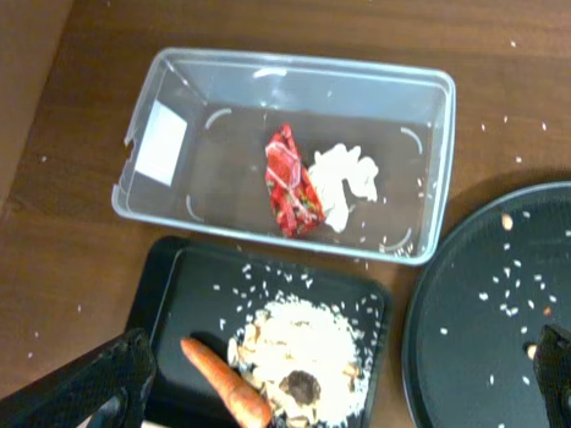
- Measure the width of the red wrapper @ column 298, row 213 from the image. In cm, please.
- Approximately 5.0 centimeters.
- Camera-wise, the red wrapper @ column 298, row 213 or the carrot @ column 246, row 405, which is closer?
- The carrot, it seems.
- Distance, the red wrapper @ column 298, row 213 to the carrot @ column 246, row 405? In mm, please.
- Around 204 millimeters, point to point.
